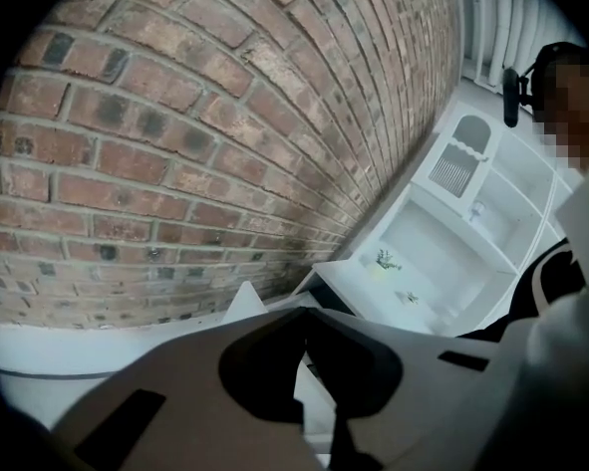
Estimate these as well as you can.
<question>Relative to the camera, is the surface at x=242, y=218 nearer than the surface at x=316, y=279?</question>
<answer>Yes</answer>
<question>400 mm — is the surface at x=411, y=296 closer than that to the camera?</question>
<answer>No</answer>
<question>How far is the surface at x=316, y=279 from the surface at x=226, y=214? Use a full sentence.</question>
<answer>Measured point to point, the surface at x=316, y=279 and the surface at x=226, y=214 are 408 mm apart.</answer>
